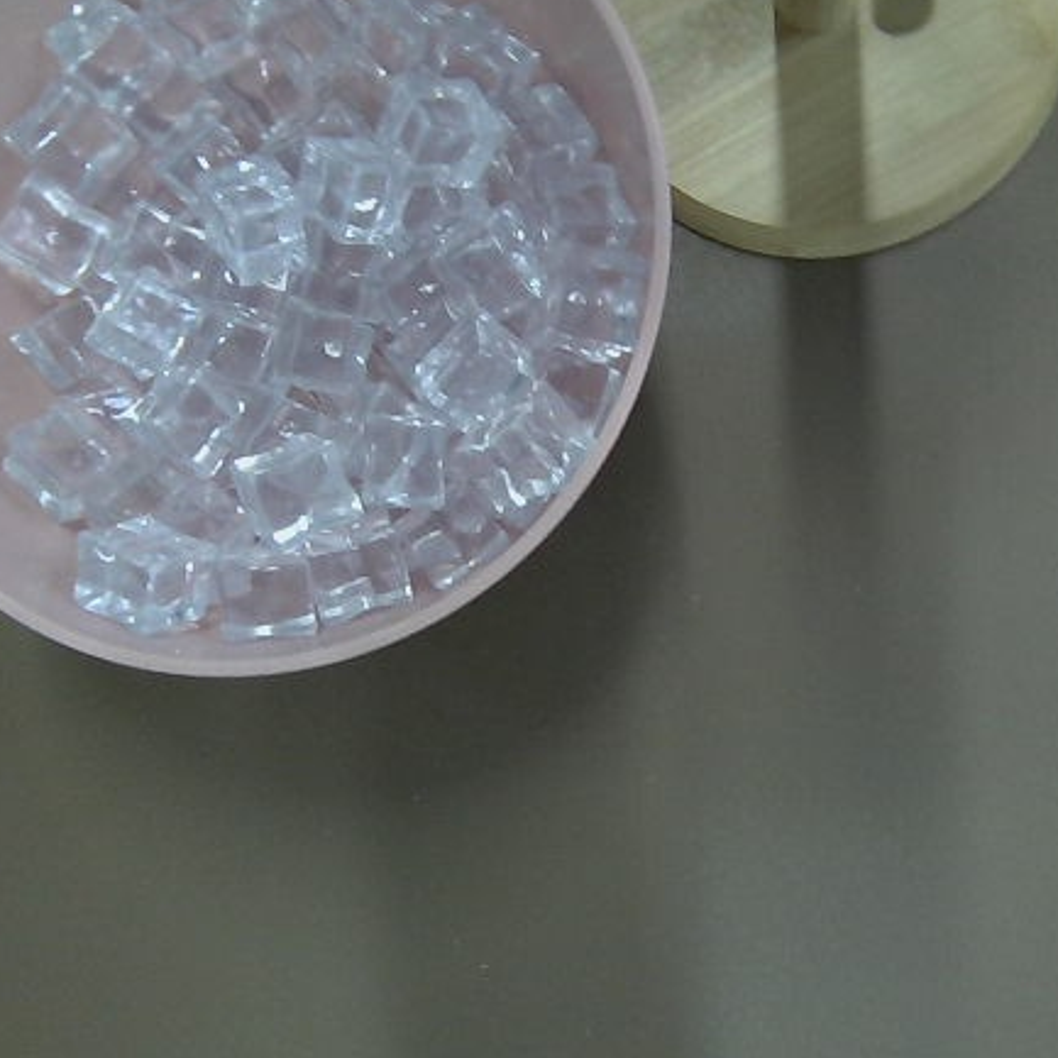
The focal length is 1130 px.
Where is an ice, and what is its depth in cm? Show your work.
Pixel: (47, 240)
Edges: (25, 280), (73, 198)
Size in the image = sqrt((73 - 25)^2 + (280 - 198)^2) = 95 px
Physical size: about 2.6 cm
Distance from the camera = focal length * physical size / size in the image = 1130 * 2.6 / 95 = 30.9 cm
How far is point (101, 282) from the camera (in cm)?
31.1
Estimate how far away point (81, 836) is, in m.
0.36
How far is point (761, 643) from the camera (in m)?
0.34
